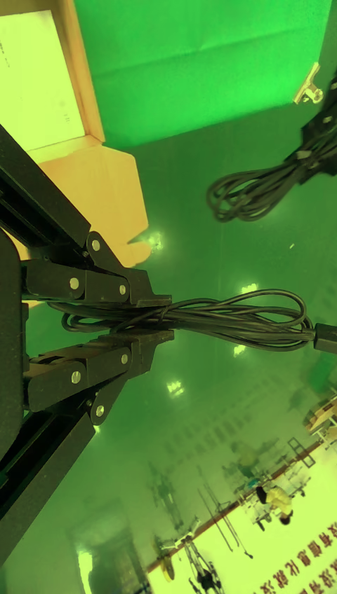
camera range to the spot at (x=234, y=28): 51.2 cm
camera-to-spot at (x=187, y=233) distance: 74.1 cm
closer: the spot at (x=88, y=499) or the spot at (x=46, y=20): the spot at (x=46, y=20)
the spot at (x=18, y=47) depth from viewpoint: 39.4 cm
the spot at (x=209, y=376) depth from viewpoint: 116.2 cm
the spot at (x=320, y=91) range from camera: 67.2 cm
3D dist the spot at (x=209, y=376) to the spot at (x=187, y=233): 62.8 cm
